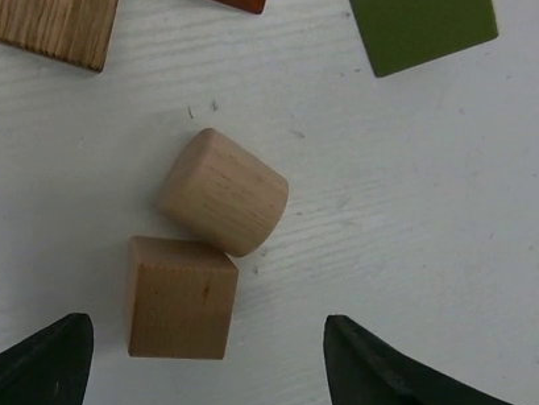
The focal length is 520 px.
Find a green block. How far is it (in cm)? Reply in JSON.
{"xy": [423, 12], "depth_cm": 15.3}
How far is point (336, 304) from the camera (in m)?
0.194
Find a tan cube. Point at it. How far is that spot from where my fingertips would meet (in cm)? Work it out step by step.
Where the fingertips would meet: pixel (202, 351), depth ≈ 14.8 cm
Tan cube: pixel (183, 282), depth ≈ 14.6 cm
Ahead = object depth - fingertip depth = 14.6 - 14.8 = -0.2 cm
Right of the fingertips ≈ -0.5 cm
Down from the fingertips ≈ -2.0 cm
Total distance = sqrt(ahead^2 + right^2 + down^2) = sqrt((-0.2)^2 + (-0.5)^2 + (-2.0)^2) = 2.1 cm
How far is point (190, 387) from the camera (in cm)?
18.9
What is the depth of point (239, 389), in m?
0.195
